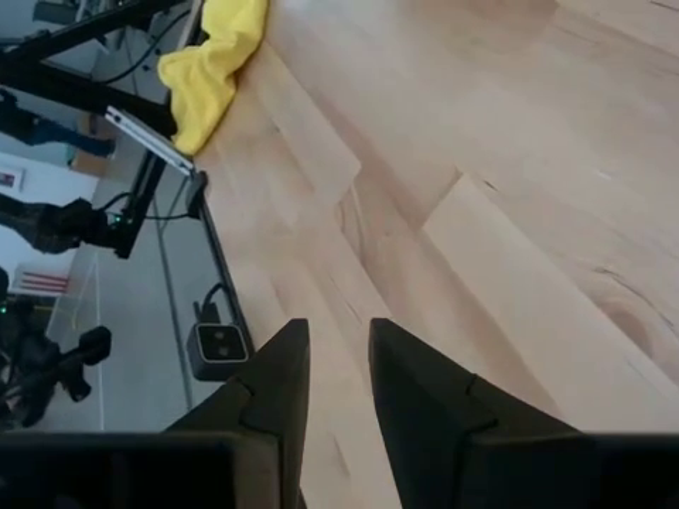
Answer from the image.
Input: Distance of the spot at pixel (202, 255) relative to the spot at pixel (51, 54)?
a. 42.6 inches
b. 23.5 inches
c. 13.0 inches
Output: c
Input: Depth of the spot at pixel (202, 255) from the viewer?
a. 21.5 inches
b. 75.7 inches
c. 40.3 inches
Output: a
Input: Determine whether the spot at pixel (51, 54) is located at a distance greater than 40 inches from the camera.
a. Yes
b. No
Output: b
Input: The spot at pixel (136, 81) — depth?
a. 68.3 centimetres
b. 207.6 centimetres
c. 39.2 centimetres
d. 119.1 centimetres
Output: a
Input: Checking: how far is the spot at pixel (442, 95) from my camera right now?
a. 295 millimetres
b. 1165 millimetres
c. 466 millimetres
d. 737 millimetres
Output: a
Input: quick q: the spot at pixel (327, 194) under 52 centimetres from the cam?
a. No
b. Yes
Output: b
